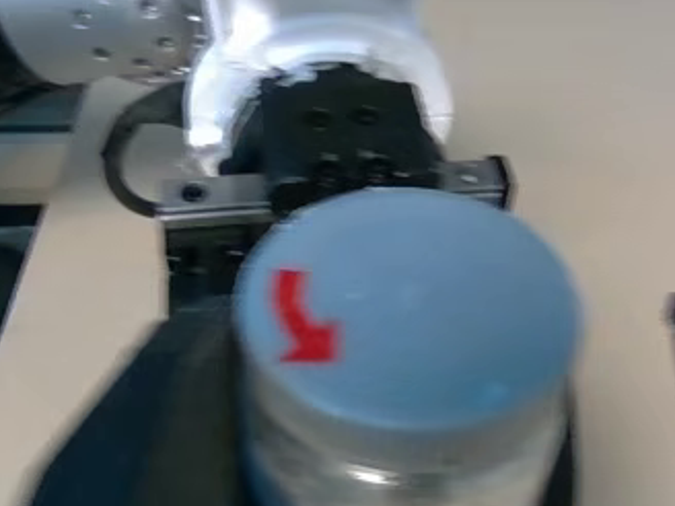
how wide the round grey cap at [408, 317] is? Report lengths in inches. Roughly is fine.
2 inches
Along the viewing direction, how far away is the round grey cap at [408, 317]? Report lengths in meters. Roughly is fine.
Roughly 0.11 meters from the viewpoint.
